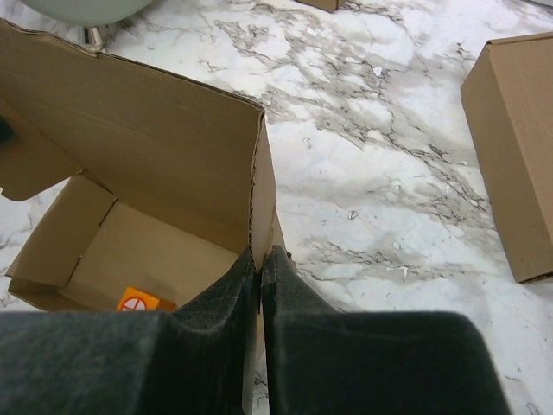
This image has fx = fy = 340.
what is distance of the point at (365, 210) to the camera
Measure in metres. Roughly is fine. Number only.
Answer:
0.28
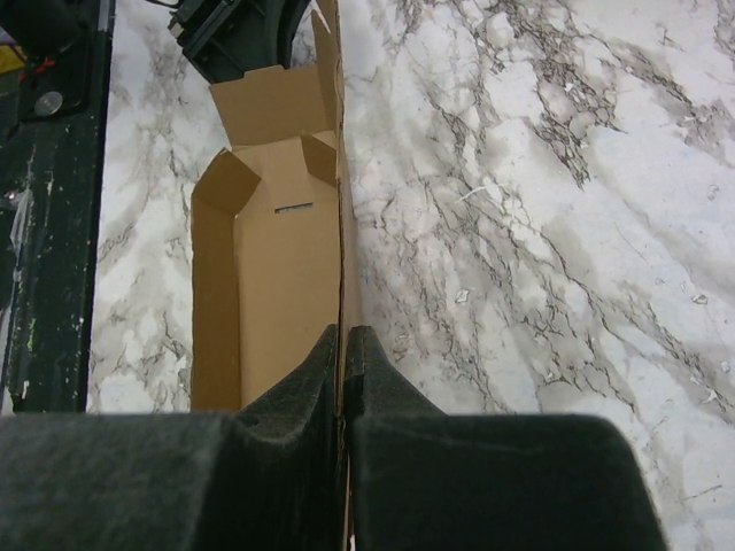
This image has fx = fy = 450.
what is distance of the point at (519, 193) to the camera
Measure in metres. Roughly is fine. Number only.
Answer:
0.32
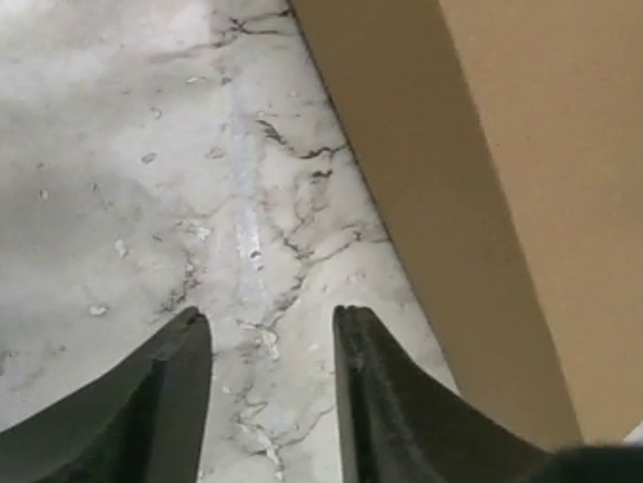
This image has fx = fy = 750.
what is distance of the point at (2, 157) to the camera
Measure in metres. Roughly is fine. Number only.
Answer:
0.17
